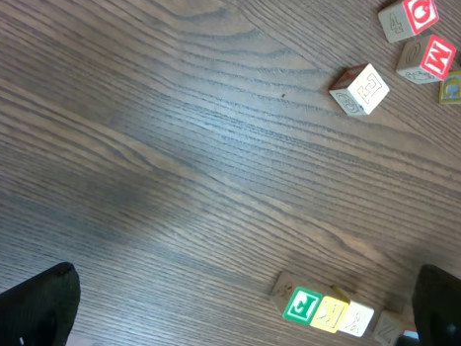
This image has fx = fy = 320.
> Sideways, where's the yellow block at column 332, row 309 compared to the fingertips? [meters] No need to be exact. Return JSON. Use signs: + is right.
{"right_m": 0.08}
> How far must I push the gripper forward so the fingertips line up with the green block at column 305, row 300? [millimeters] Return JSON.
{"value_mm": 124}
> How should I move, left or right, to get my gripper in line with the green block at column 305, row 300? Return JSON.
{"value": "right"}
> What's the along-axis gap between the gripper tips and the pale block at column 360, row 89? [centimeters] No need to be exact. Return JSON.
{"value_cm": 19}
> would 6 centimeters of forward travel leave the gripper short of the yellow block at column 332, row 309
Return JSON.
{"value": true}
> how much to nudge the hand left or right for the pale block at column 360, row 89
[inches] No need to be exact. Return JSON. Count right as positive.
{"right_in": 4}
